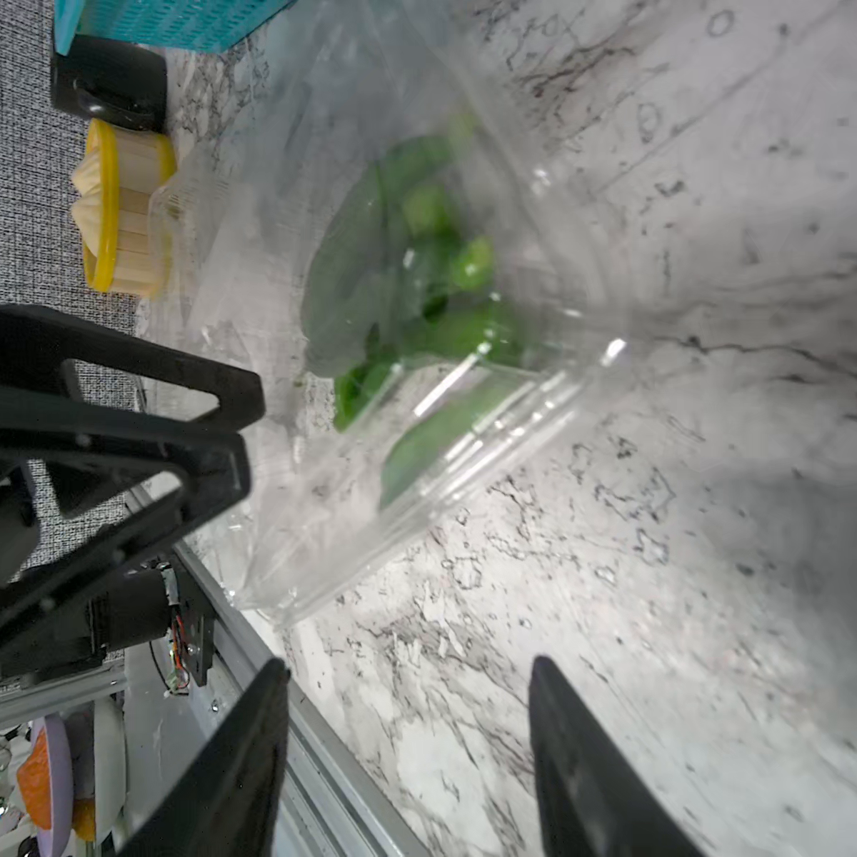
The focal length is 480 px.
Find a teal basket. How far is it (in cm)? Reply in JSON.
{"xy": [176, 31], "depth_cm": 32.7}
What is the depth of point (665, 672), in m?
0.128
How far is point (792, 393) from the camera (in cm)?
10.6
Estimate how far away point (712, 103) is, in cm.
11.8
